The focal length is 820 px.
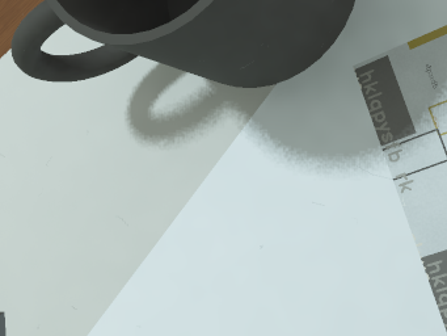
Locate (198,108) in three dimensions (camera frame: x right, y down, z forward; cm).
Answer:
(-0.9, -2.3, 30.8)

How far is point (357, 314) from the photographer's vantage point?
275mm

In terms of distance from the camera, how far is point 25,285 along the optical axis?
342 millimetres

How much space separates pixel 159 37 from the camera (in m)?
0.22

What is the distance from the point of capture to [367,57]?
0.28 m

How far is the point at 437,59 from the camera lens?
268mm

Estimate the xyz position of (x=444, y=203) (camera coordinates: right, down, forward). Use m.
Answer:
(0.070, 0.011, 0.263)

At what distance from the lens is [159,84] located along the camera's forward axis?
317mm

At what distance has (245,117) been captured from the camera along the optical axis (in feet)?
0.98

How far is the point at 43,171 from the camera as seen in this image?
0.34m

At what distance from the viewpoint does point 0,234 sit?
1.149ft

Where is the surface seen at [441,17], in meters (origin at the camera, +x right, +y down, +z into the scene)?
(0.070, -0.049, 0.268)
